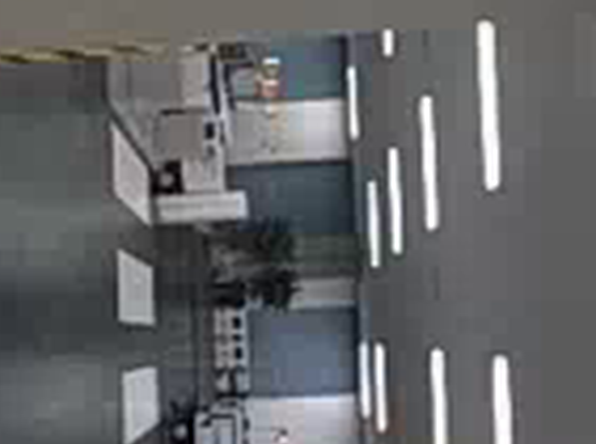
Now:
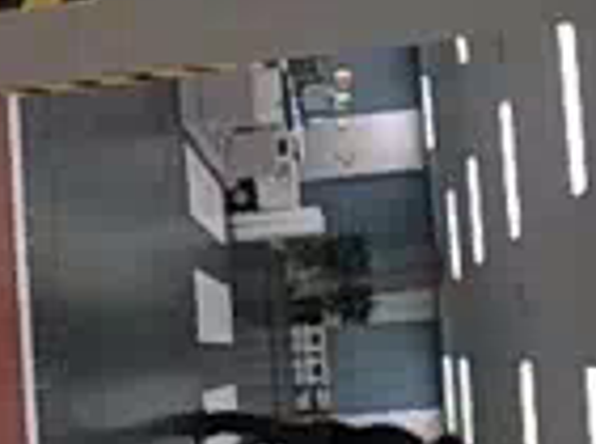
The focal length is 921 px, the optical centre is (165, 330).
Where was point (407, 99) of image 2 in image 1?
[334, 88]
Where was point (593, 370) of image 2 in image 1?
[500, 359]
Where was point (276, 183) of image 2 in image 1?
[202, 167]
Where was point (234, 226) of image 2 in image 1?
[159, 208]
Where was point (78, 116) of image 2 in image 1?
[3, 91]
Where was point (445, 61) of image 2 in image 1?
[371, 53]
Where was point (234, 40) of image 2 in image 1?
[161, 23]
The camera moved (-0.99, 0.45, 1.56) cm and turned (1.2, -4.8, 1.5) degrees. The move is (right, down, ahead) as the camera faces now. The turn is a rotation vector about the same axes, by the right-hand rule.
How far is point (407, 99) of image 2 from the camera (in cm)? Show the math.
In image 1: (334, 88)
Lens distortion: small
With the camera's turn undone = (334, 88) rotated by (-1.2, 4.8, -1.5) degrees = (408, 99)
Shift in x = 408 - 407 = 1 px, too small to triangulate
Depth: about 992.9 cm
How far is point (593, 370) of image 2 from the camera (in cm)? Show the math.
In image 1: (500, 359)
Lens distortion: small
With the camera's turn undone = (500, 359) rotated by (-1.2, 4.8, -1.5) degrees = (592, 370)
Shift in x = 592 - 593 = -1 px, too small to triangulate
Depth: about 611.1 cm
